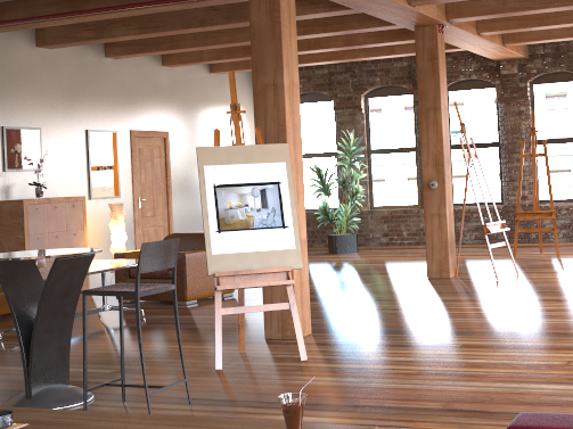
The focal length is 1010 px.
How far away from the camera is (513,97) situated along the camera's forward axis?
16.5m

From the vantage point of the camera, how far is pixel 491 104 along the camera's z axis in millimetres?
16858

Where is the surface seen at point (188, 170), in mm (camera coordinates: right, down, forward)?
(-1551, -710, 16082)

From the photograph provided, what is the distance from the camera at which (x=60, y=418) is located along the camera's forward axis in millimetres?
3379

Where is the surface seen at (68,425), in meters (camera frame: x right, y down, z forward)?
(-0.69, 0.66, 3.28)

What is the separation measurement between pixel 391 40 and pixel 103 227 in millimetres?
4734

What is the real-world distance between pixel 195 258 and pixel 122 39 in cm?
319

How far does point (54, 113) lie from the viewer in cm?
1311

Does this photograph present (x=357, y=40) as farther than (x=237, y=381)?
Yes

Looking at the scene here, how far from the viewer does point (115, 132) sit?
14.3 meters

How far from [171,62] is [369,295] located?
20.0 ft

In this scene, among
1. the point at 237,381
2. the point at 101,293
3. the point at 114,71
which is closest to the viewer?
the point at 101,293

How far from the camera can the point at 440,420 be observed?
5.30 m

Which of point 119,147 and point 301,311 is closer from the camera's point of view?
point 301,311

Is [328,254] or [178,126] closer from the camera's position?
[178,126]

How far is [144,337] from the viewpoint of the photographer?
8.79 metres

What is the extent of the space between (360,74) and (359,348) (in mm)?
10614

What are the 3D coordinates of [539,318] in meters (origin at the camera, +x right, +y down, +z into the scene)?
(2.16, 0.89, 8.62)

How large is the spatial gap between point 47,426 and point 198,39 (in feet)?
34.9

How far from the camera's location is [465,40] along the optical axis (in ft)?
44.8

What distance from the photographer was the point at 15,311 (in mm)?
6201

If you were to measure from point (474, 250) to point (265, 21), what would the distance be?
881 cm

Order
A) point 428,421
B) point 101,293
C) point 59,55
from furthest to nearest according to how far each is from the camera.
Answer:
point 59,55, point 101,293, point 428,421
